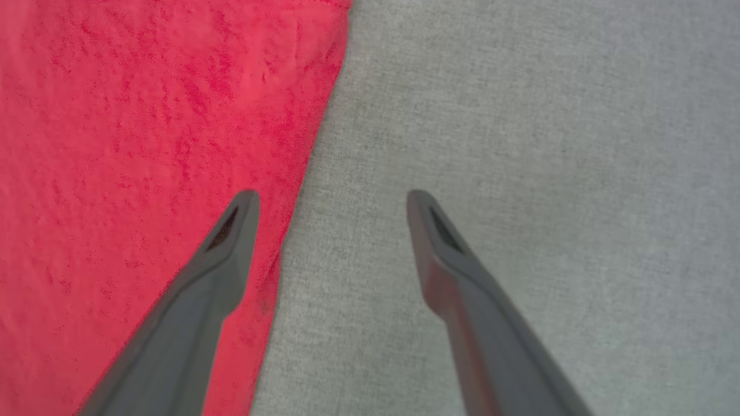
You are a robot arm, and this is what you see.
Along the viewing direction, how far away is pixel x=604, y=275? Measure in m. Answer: About 0.200 m
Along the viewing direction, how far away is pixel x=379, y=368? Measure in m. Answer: About 0.186 m
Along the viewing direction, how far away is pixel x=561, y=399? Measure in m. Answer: About 0.064 m
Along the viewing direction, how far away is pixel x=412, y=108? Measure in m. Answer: About 0.175 m
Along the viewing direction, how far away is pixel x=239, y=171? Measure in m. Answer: About 0.163 m
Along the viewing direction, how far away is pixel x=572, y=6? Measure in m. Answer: About 0.189 m
